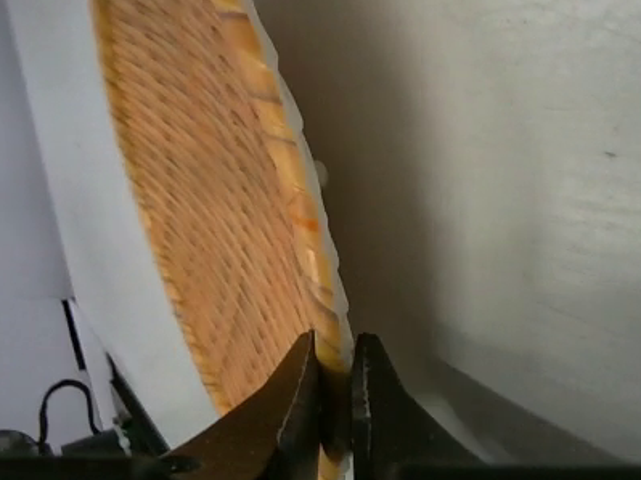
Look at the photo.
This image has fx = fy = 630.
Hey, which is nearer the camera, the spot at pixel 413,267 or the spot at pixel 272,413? spot at pixel 272,413
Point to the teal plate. not in this picture
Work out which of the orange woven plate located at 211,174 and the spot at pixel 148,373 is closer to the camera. orange woven plate located at 211,174
